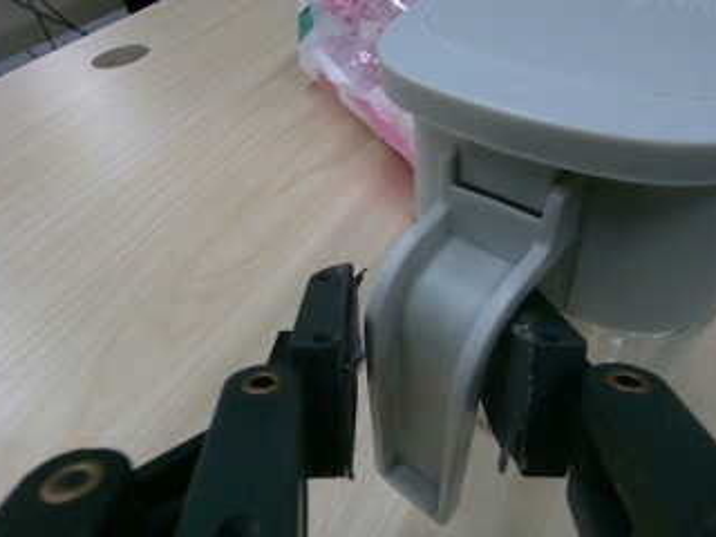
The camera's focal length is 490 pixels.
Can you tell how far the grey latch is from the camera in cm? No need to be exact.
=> 8 cm
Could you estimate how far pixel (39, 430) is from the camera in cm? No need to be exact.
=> 17 cm
